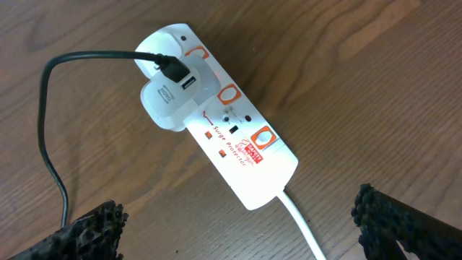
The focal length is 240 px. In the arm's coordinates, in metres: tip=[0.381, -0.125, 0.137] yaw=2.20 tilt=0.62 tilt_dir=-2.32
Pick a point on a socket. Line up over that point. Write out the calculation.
Socket: at (238, 144)
Going straight down, the gripper lands at: (246, 191)
Error right in the image ≈ -0.007 m
Error up in the image ≈ 0.042 m
Image right, in the arm's axes = (cos(yaw), sin(yaw)) = (cos(2.20), sin(2.20)) = (-0.589, 0.808)
Image up, in the arm's axes = (-sin(yaw), cos(yaw)) = (-0.808, -0.589)
Move = error right × image right + error up × image up = -0.007 × (-0.589, 0.808) + 0.042 × (-0.808, -0.589) = (-0.030, -0.030) m
Goal = tip + move = (0.381, -0.125) + (-0.030, -0.030) = (0.351, -0.155) m
Length of the move = √((-0.030)² + (-0.030)²) = 0.042 m
Lined up before moving (within 0.02 m)? 0.042 ≥ 0.02, so no
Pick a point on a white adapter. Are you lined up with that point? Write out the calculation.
White adapter: at (170, 97)
Going straight down, the gripper lands at: (246, 191)
Error right in the image ≈ -0.063 m
Error up in the image ≈ 0.079 m
Image right, in the arm's axes = (cos(yaw), sin(yaw)) = (cos(2.20), sin(2.20)) = (-0.589, 0.808)
Image up, in the arm's axes = (-sin(yaw), cos(yaw)) = (-0.808, -0.589)
Move = error right × image right + error up × image up = -0.063 × (-0.589, 0.808) + 0.079 × (-0.808, -0.589) = (-0.027, -0.097) m
Goal = tip + move = (0.381, -0.125) + (-0.027, -0.097) = (0.354, -0.222) m
Length of the move = √((-0.027)² + (-0.097)²) = 0.101 m
Lined up (within 0.02 m)? 0.101 ≥ 0.02, so no
